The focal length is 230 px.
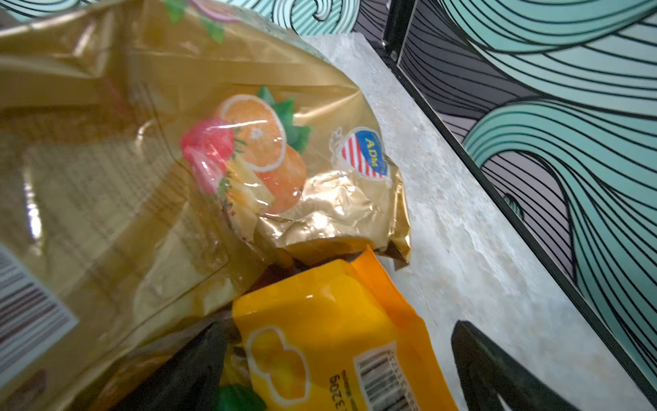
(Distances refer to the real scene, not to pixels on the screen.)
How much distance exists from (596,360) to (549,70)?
240mm

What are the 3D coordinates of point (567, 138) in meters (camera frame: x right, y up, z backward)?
(0.226, 0.058, -0.227)

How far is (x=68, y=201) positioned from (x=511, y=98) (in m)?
0.361

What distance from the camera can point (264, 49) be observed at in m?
0.110

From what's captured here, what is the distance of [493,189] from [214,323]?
0.336m

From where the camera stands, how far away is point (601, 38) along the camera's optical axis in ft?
0.629

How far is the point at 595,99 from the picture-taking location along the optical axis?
0.202 metres

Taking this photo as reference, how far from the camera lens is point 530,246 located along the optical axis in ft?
0.741

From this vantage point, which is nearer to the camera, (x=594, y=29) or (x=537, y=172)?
(x=594, y=29)

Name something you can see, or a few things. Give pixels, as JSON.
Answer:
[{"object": "gold packet", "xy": [160, 160]}, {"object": "yellow packet", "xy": [331, 302]}]

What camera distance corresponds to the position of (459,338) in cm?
8.8

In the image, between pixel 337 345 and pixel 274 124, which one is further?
pixel 274 124

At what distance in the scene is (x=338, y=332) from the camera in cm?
8.3

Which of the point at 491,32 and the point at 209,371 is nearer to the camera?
the point at 209,371

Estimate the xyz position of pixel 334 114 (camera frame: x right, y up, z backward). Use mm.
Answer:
(-2, 43, -122)

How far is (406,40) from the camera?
1.360 feet

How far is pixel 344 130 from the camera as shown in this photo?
0.400 ft

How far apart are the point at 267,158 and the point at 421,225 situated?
15.3 cm
